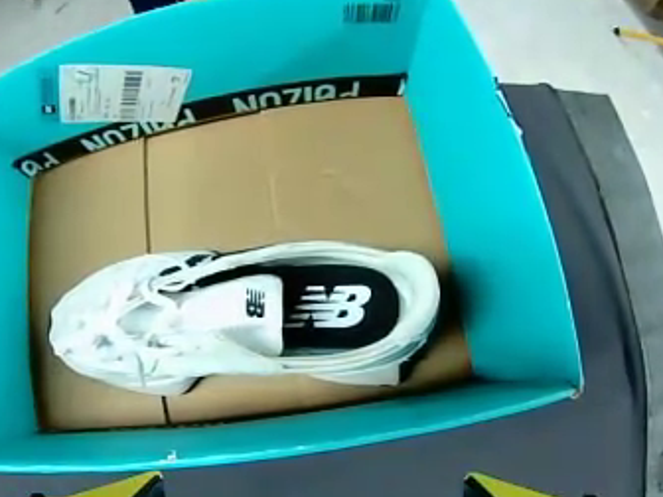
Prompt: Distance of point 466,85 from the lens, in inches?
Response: It's about 9.8 in away.

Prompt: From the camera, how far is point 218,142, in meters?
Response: Around 0.372 m.

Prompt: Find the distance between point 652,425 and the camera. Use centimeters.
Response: That's 30.3 cm.

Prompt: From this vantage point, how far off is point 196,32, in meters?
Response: About 0.264 m from the camera.

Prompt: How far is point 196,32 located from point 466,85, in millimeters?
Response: Estimated: 190 mm.

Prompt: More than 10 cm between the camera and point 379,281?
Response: yes

